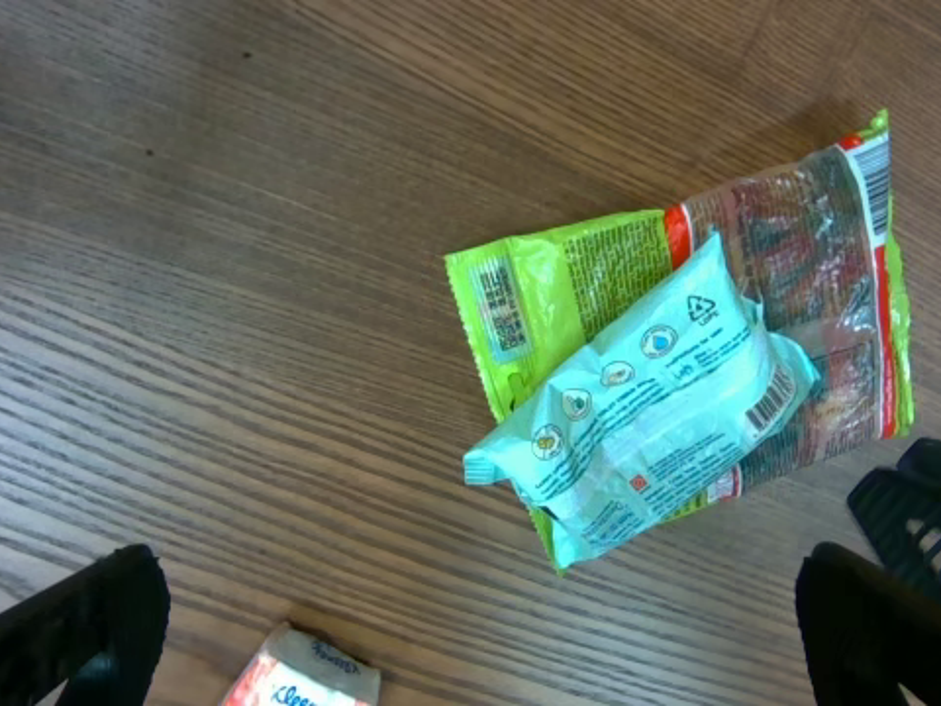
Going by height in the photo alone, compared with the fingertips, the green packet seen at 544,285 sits higher.
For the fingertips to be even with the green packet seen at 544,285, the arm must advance 6.0 inches.
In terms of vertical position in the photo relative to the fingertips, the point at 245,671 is further down.
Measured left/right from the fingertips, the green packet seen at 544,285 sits 0.8 inches to the right.
